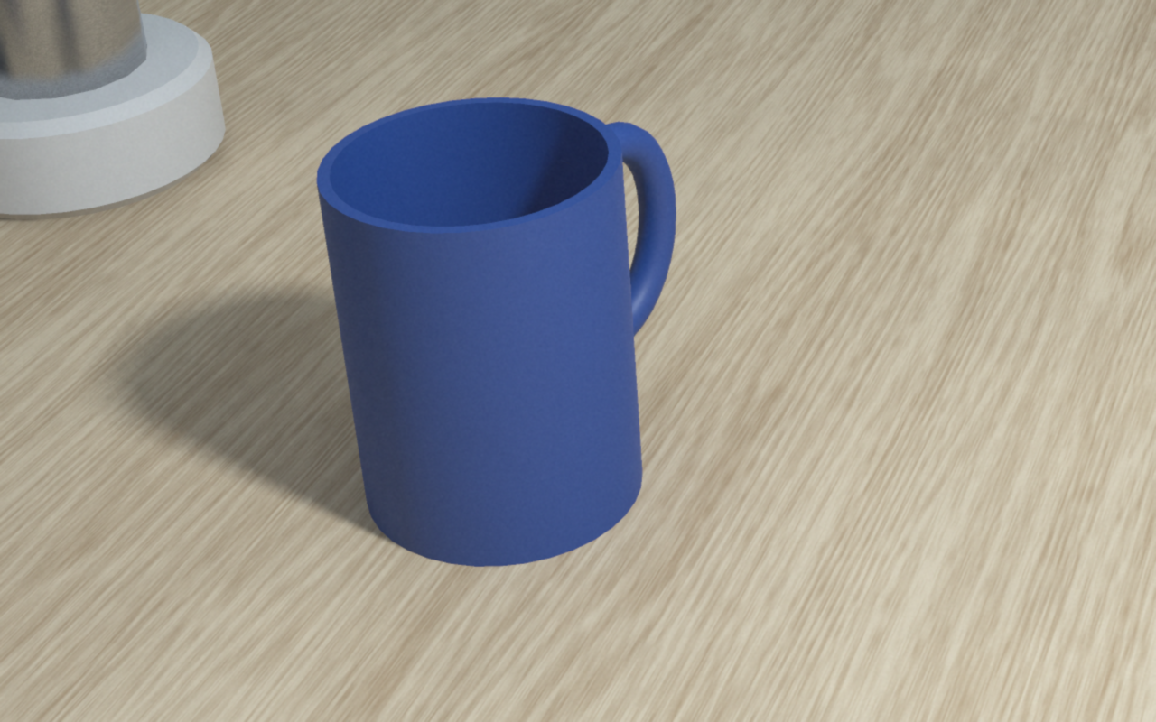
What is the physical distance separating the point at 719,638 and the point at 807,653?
2.0 centimetres

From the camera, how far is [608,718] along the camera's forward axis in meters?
0.416

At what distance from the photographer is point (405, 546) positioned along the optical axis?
47.2 centimetres

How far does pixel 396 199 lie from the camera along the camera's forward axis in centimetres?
47.8

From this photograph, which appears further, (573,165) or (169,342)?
(169,342)

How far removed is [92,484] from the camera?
1.658 feet

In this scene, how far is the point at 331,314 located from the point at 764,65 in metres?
0.214

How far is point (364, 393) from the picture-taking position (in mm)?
455

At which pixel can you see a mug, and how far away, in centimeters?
[495,320], 42.8 centimeters

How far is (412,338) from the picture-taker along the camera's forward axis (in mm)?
434

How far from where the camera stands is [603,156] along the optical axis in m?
0.456

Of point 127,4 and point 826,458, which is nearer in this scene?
point 826,458

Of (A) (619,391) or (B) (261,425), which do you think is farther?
(B) (261,425)

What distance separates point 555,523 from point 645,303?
0.252 feet

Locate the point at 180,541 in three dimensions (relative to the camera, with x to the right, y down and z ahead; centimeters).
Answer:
(-9.8, 4.5, 48.1)

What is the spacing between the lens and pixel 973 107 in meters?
0.662

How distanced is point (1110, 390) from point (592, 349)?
15.1 cm

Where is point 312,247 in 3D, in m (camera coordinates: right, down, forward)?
(-0.083, -0.035, 0.609)
